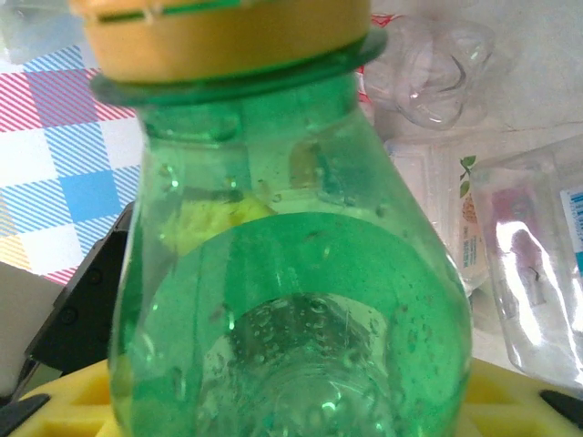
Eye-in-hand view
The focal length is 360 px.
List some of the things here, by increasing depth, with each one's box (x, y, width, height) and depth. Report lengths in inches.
1. clear plastic container: [471, 137, 112, 252]; 6.7 in
2. clear plastic bottle: [363, 15, 132, 115]; 8.1 in
3. clear plastic container: [385, 133, 122, 162]; 8.6 in
4. checkered tablecloth: [0, 45, 142, 239]; 24.6 in

